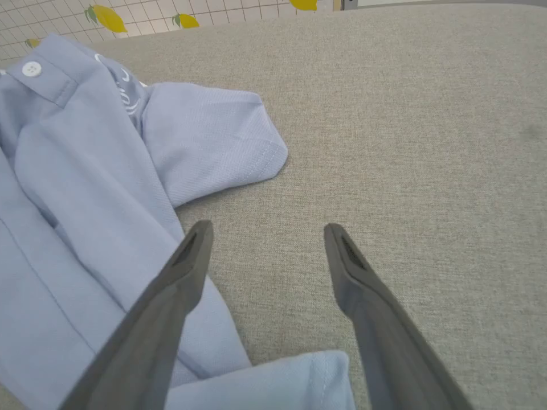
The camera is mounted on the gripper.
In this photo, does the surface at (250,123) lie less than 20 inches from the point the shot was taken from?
yep
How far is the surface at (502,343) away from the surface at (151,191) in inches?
Straight line: 8.3 inches.
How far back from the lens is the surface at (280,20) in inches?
13.5 inches or so.
